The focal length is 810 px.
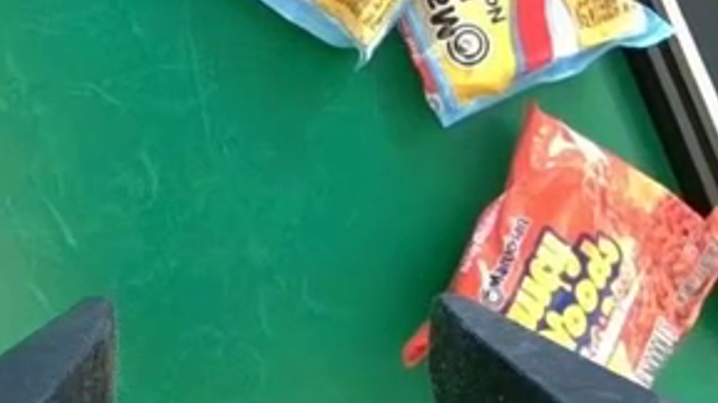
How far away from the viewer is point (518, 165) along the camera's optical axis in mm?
402

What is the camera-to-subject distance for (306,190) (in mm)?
406

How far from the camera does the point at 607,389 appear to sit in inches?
3.22

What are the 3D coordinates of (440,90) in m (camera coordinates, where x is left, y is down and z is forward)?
(-0.038, -0.054, 0.409)

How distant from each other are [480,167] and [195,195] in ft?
0.483

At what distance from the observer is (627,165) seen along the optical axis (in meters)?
0.416

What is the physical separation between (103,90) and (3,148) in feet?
0.184

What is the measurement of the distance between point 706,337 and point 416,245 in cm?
15.8

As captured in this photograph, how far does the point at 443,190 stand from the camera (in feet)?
1.391

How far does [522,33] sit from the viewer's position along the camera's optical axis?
1.358 ft

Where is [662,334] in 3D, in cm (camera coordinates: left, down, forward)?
(-13.8, 6.2, 40.5)

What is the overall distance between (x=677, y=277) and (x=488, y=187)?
9.6 centimetres

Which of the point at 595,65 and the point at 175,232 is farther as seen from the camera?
the point at 595,65

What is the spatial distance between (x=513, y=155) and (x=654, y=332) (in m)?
0.104

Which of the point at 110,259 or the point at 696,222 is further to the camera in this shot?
the point at 696,222

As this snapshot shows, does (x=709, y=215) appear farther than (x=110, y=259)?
Yes

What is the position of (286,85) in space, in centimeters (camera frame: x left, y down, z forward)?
(3.8, -5.9, 41.1)

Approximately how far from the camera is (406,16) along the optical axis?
41.0cm

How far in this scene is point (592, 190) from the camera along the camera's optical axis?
0.403 metres

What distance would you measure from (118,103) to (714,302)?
0.321m

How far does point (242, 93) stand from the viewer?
404 mm
